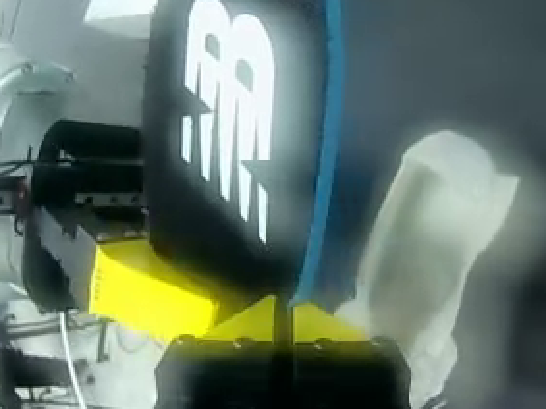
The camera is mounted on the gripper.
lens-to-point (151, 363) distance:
1969 mm
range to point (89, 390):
2516 mm
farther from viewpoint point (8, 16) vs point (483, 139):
Point (8, 16)
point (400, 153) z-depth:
363 mm
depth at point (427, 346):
276 mm
